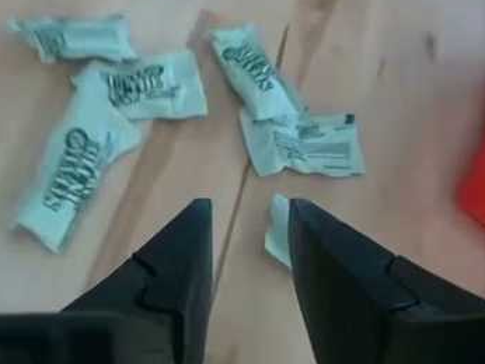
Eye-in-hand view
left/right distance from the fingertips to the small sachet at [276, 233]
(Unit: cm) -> right: 1.3 cm
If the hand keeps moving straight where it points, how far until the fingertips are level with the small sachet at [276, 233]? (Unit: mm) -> around 64 mm
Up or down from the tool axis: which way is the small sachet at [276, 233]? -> down
